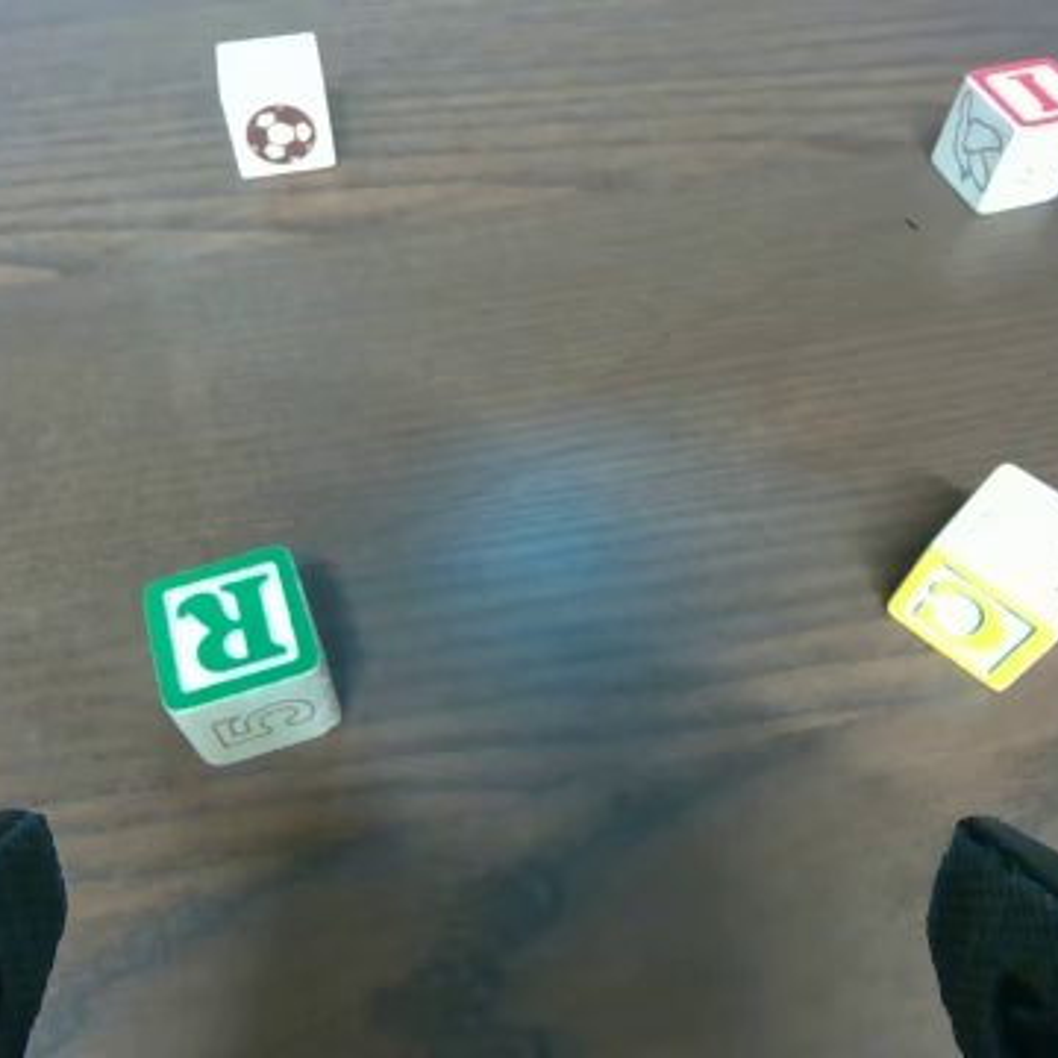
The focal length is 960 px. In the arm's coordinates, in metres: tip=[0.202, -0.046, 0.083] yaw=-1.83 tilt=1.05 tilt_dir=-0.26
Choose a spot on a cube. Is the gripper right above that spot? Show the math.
Cube: at (1027, 113)
Spot straight below the gripper: (484, 1007)
Error right in the picture ≈ 0.153 m
Error up in the picture ≈ 0.225 m
Picture right, in the arm's axes = (cos(yaw), sin(yaw)) = (cos(-1.83), sin(-1.83)) = (-0.256, -0.967)
Picture up, in the arm's axes = (-sin(yaw), cos(yaw)) = (0.967, -0.256)
Move = error right * picture right + error up * picture up = 0.153 * (-0.256, -0.967) + 0.225 * (0.967, -0.256) = (0.178, -0.206) m
Goal = tip + move = (0.202, -0.046) + (0.178, -0.206) = (0.380, -0.252) m
Distance to move = sqrt(0.178^2 + (-0.206)^2) = 0.272 m
Lined up (within 0.02 m)? 0.272 >= 0.02, so no
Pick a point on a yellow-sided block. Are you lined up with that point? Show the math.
Yellow-sided block: at (983, 630)
Spot straight below the gripper: (484, 1007)
Error right in the picture ≈ 0.104 m
Error up in the picture ≈ 0.069 m
Picture right, in the arm's axes = (cos(yaw), sin(yaw)) = (cos(-1.83), sin(-1.83)) = (-0.256, -0.967)
Picture up, in the arm's axes = (-sin(yaw), cos(yaw)) = (0.967, -0.256)
Move = error right * picture right + error up * picture up = 0.104 * (-0.256, -0.967) + 0.069 * (0.967, -0.256) = (0.040, -0.118) m
Goal = tip + move = (0.202, -0.046) + (0.040, -0.118) = (0.242, -0.164) m
Distance to move = sqrt(0.040^2 + (-0.118)^2) = 0.125 m
Lined up (within 0.02 m)? 0.125 >= 0.02, so no
